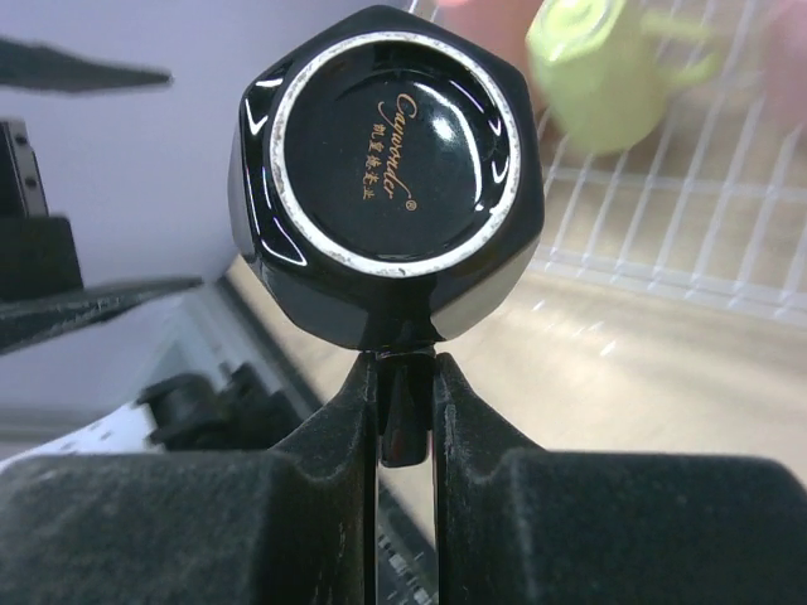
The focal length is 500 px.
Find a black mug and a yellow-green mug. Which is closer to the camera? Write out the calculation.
Black mug: at (387, 188), depth ≈ 9.4 cm
Yellow-green mug: at (607, 88), depth ≈ 32.7 cm
Comparison: 9.4 < 32.7
Closer: black mug
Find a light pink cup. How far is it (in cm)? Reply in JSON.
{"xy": [494, 24], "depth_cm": 36.1}
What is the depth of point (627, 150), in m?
0.434
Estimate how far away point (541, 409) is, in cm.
42.1
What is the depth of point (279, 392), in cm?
58.4
